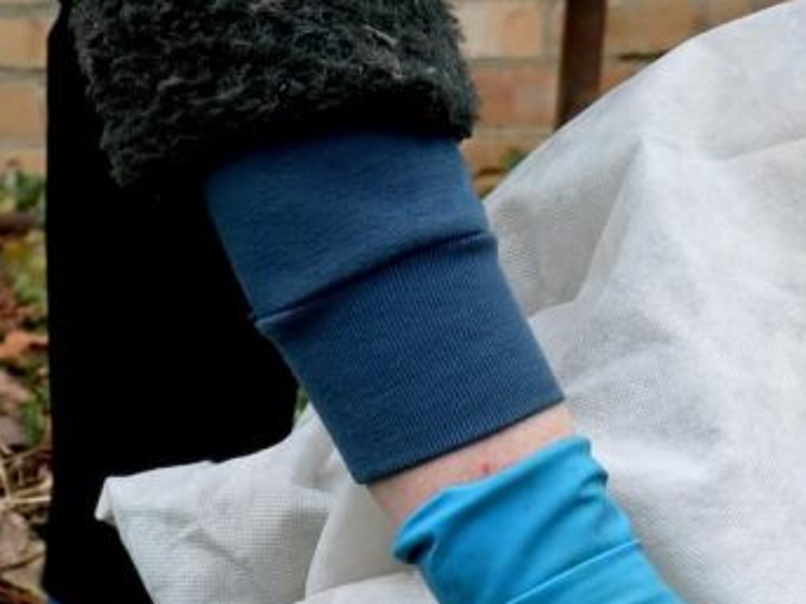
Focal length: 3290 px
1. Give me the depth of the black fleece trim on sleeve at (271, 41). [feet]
Approximately 4.4 feet
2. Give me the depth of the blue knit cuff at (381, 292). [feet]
Approximately 4.5 feet
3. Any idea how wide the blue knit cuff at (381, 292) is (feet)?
Approximately 0.3 feet
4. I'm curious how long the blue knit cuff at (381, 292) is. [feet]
Approximately 0.5 feet
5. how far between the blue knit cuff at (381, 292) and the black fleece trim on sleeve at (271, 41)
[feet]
Approximately 0.4 feet
